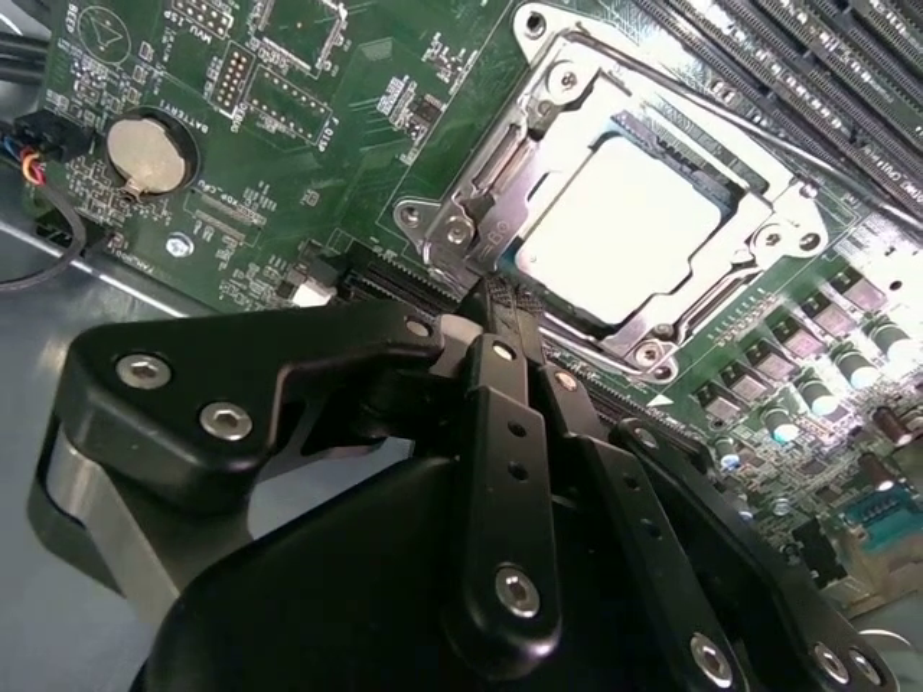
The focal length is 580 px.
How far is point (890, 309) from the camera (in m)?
0.17
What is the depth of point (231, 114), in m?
0.14
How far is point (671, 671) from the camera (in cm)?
6.2
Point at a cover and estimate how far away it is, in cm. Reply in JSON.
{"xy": [749, 247], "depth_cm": 15.2}
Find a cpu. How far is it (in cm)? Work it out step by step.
Pixel: (615, 228)
Edge pixels: (573, 304), (670, 166)
Size in the image = √((670 − 573)² + (304 − 166)²) = 169 px
Real size ≈ 4.4 cm
Distance from the camera = focal length × real size / size in the image = 580 × 4.4 / 169 = 15.1 cm
